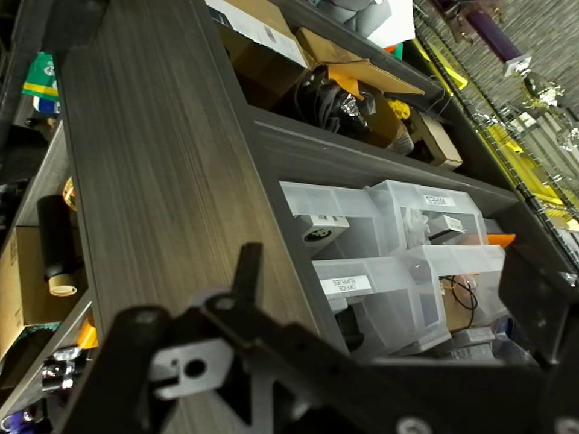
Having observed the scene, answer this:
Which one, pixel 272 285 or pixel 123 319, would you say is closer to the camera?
pixel 123 319

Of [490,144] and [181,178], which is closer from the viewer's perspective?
[181,178]

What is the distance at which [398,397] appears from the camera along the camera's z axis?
0.245 feet

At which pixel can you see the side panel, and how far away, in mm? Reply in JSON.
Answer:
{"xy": [160, 157], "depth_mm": 568}

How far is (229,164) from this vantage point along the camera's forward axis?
45.9 cm

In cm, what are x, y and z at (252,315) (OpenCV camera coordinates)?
(-0.9, 2.4, 11.0)

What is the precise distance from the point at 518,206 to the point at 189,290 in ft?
3.053

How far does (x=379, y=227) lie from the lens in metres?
0.687

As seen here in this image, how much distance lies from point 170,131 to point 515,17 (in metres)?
2.598

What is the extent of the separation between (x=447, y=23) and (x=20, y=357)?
64.33 inches

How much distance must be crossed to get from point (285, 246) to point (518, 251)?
0.831 feet

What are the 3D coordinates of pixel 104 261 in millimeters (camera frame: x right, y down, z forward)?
(-273, 66, 665)

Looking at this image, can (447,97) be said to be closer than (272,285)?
No

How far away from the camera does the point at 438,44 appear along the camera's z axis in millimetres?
1991

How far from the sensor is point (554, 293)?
12.7 cm

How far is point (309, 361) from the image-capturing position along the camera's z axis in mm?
87

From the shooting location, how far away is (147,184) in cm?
58.7

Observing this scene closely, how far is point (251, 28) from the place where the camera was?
0.687m
